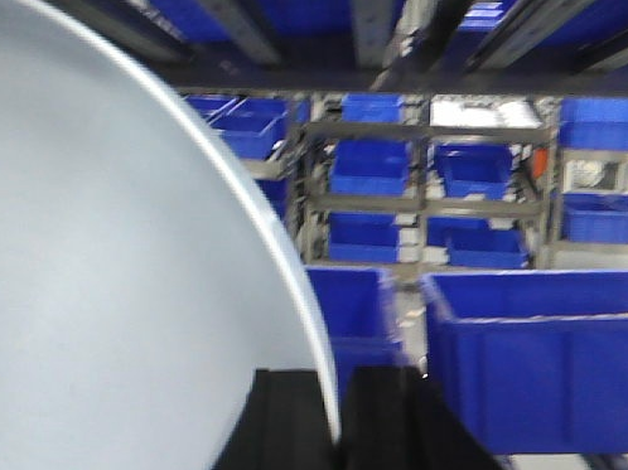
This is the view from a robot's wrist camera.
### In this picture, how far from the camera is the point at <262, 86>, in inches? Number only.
39.7

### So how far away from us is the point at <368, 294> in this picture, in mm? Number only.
1059

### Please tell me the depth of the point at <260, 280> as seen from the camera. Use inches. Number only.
5.1

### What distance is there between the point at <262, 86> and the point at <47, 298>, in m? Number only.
0.901

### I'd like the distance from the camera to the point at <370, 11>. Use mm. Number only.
640

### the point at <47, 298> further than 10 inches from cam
No

